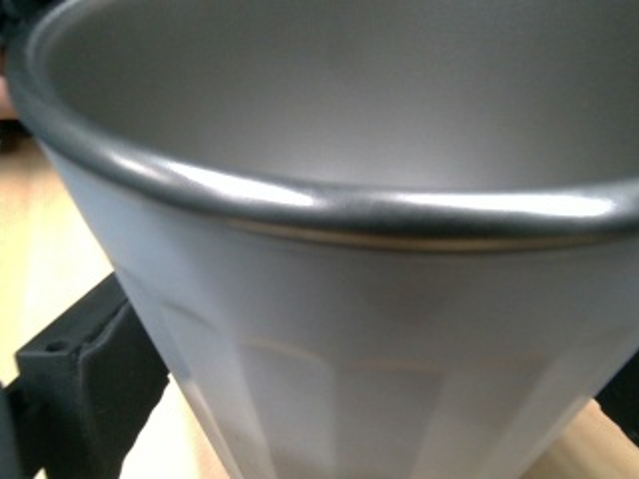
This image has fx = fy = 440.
(1) Compared with the point at (44, 200), is the point at (552, 460) farther from the camera? (yes/no)
Solution: no
(2) Note to self: check how much farther the point at (66, 276) is from the camera than the point at (584, 426). No need to be exact. Tell me briefly.
Solution: 5 centimetres farther.
(3) Tell me the distance between the camera and the point at (6, 176). No need to be exact. Tell me briefly.
Solution: Roughly 28 centimetres.
(4) Distance from camera: which is greater, the point at (42, 162) or the point at (50, 230)? Tell me briefly.
Solution: The point at (42, 162), it's more distant.
